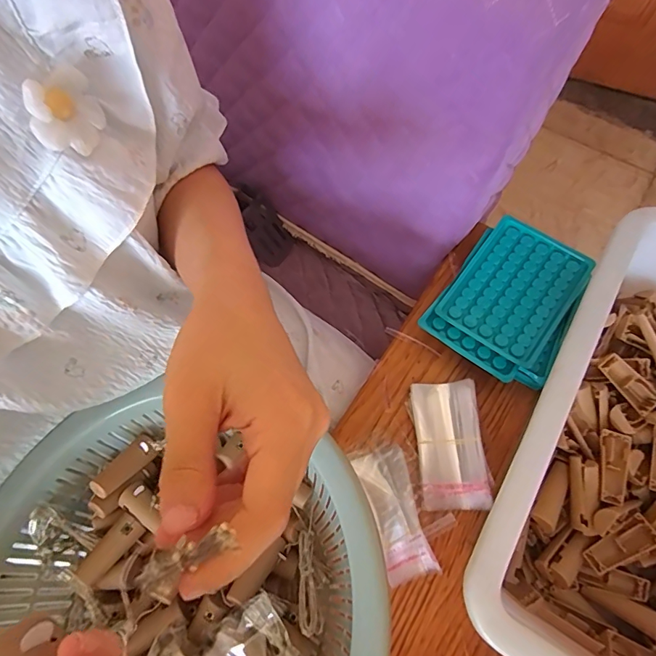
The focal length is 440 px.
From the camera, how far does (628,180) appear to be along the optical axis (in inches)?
41.81

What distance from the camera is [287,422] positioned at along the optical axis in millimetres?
157

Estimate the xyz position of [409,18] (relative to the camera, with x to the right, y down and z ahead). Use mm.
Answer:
(56, -214, 302)

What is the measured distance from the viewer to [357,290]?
560 mm

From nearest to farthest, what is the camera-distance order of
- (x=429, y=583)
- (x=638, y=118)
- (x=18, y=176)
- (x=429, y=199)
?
1. (x=18, y=176)
2. (x=429, y=583)
3. (x=429, y=199)
4. (x=638, y=118)

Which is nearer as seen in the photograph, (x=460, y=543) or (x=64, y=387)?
(x=64, y=387)

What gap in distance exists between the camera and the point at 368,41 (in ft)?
1.078

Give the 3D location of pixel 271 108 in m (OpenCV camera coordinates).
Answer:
(-0.056, -0.218, 0.435)

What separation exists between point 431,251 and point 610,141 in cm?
99.3

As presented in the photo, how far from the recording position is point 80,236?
238 millimetres

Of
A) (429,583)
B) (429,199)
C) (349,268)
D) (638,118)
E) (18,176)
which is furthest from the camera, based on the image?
(638,118)

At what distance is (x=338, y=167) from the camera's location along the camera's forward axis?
445mm

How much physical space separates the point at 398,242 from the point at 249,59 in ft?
0.733

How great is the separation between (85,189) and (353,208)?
301 millimetres

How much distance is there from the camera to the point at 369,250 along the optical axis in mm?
519

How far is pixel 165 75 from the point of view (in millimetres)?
247

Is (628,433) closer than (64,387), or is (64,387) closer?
(64,387)

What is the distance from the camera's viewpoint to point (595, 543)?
30.8 centimetres

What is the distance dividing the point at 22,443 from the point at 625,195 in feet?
4.096

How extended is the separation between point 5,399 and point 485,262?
384 mm

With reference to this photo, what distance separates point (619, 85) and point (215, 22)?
1242 millimetres

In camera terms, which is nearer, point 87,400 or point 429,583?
point 87,400

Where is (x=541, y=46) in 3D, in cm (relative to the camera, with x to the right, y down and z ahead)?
(13.5, -17.8, 27.7)
